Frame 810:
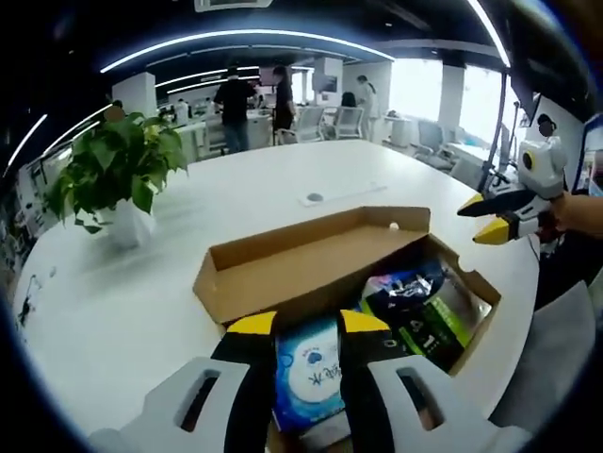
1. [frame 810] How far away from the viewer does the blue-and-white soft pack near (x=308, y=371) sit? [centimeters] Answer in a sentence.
The depth at the blue-and-white soft pack near (x=308, y=371) is 16cm.
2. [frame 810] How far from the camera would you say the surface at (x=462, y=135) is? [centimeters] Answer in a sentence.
The distance from the camera to the surface at (x=462, y=135) is 273cm.
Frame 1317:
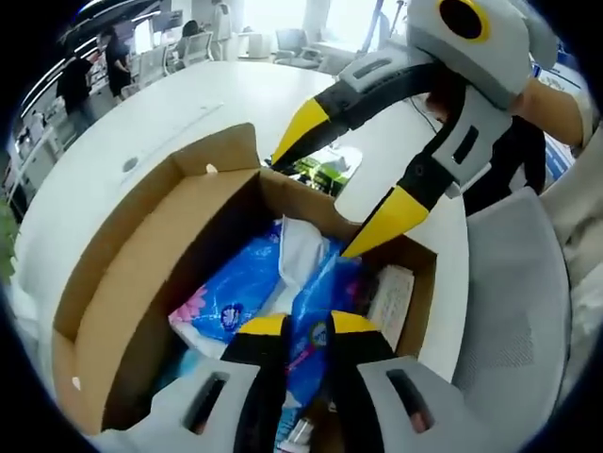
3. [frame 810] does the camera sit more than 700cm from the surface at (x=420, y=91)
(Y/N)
N
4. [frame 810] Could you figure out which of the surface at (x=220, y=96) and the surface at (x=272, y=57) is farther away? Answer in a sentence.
Of the two, the surface at (x=220, y=96) and the surface at (x=272, y=57), the farther is the surface at (x=272, y=57).
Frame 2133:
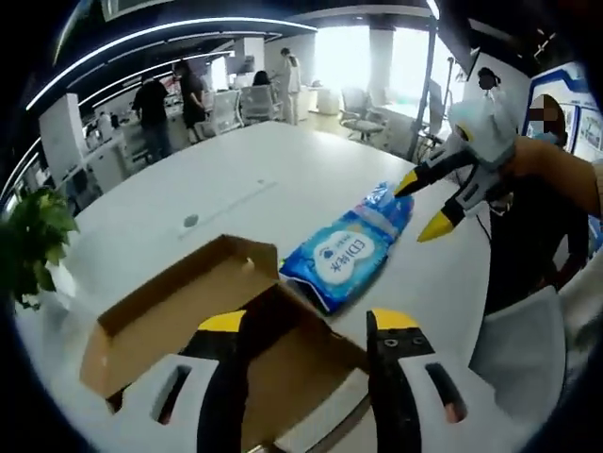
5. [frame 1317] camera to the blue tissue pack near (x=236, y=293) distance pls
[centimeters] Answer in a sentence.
Measured from the camera, the blue tissue pack near (x=236, y=293) is 11cm away.
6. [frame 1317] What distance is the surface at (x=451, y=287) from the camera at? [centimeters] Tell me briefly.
The surface at (x=451, y=287) lies at roughly 21cm from the camera.
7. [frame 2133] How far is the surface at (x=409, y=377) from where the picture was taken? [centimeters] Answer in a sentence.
The estimated depth of the surface at (x=409, y=377) from the camera is 5cm.
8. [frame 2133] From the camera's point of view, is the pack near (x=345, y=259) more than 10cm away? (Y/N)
Y
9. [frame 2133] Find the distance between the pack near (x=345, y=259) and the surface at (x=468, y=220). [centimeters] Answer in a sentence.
The direct distance between the pack near (x=345, y=259) and the surface at (x=468, y=220) works out to 41cm.
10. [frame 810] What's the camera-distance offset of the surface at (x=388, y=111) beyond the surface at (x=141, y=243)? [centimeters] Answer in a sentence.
From the camera, the surface at (x=388, y=111) is more distant than the surface at (x=141, y=243) by 384cm.
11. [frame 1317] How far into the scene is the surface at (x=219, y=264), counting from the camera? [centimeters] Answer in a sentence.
The photo places the surface at (x=219, y=264) at a depth of 14cm.
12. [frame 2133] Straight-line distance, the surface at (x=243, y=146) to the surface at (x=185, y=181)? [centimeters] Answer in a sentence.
A string stretched from the surface at (x=243, y=146) to the surface at (x=185, y=181) would measure 29cm.
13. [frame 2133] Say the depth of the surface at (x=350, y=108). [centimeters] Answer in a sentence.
Judging by eye, the surface at (x=350, y=108) is 230cm from the camera.
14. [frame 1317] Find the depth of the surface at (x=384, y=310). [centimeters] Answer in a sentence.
Looking through the camera, the surface at (x=384, y=310) is about 12cm away.
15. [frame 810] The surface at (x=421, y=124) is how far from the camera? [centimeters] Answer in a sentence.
Along the camera's viewing axis, the surface at (x=421, y=124) is 230cm out.
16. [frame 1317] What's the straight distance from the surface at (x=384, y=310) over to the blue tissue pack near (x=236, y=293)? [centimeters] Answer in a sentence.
The Euclidean distance from the surface at (x=384, y=310) to the blue tissue pack near (x=236, y=293) measures 10cm.
